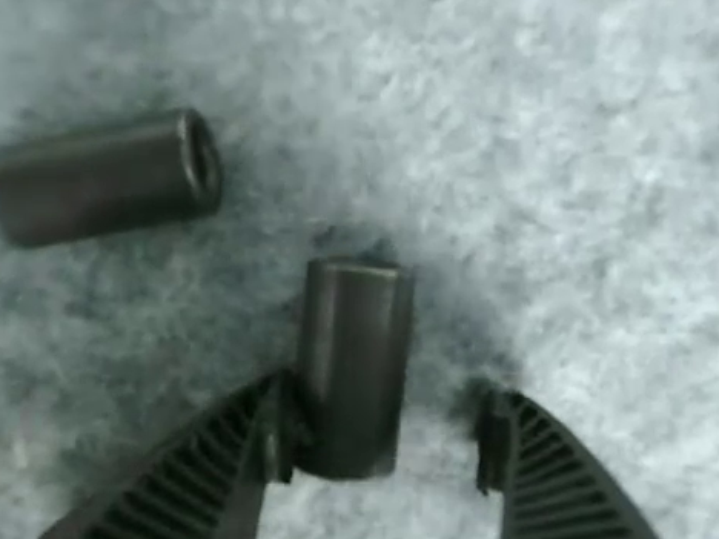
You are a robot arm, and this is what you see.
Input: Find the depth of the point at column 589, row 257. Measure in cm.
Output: around 13.1 cm
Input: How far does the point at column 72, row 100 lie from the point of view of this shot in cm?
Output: around 13.0 cm
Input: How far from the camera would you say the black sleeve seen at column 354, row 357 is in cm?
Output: around 11.2 cm
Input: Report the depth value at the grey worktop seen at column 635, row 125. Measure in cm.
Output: around 12.7 cm
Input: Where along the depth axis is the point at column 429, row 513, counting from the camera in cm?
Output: around 14.0 cm
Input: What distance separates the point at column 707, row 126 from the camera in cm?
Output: around 12.7 cm
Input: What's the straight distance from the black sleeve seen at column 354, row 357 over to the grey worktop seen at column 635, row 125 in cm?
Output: around 6.7 cm
